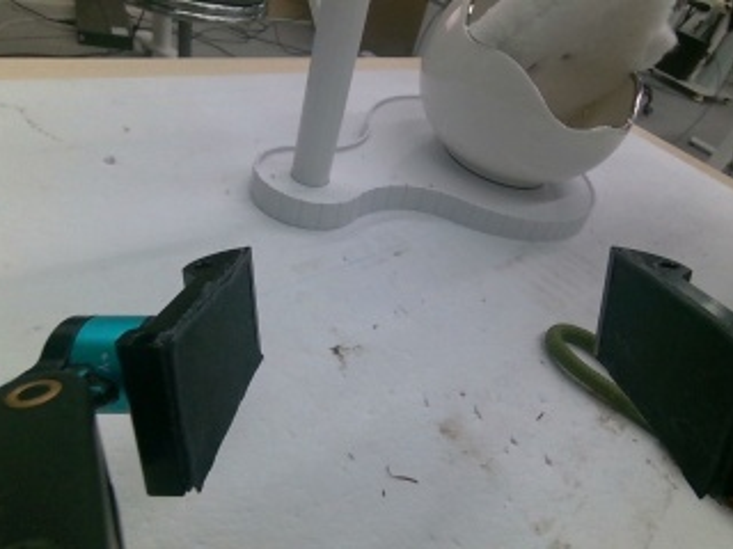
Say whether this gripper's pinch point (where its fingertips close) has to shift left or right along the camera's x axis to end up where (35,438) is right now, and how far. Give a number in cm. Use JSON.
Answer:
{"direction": "left", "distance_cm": 5.1}

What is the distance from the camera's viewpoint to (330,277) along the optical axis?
22.9 centimetres

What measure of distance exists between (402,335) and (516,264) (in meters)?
0.100

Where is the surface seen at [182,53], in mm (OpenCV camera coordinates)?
(-413, -498, 1129)

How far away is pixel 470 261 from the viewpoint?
0.877 ft

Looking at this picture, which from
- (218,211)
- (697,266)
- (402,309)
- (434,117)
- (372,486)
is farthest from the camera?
(697,266)

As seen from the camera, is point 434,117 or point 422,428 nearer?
point 422,428

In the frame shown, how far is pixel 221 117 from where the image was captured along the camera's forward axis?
0.318 meters

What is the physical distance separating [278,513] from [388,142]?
239 millimetres

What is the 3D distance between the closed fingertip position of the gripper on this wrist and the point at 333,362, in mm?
88

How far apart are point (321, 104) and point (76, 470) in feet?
0.681

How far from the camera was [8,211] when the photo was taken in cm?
21.0

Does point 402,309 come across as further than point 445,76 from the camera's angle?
No

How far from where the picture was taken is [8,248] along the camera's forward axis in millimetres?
195

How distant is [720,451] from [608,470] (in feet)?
0.427

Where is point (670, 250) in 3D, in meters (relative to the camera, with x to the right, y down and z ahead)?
(0.216, -0.017, 0.343)

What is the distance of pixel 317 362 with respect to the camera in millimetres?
190

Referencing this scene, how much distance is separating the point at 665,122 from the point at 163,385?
390.5cm

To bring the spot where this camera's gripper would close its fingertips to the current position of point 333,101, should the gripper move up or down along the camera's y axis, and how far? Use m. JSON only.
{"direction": "up", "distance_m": 0.088}

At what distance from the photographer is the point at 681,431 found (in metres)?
0.079

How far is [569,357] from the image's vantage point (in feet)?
0.716

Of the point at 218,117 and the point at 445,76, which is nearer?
the point at 445,76

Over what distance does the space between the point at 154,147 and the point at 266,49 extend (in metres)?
2.301

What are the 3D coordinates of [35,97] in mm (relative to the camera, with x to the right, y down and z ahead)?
(-183, -98, 280)

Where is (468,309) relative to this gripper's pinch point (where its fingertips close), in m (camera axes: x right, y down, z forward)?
(0.035, 0.009, 0.123)

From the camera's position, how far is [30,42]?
174.1 centimetres

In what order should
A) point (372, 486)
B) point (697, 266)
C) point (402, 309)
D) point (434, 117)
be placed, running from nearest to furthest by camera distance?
1. point (372, 486)
2. point (402, 309)
3. point (434, 117)
4. point (697, 266)
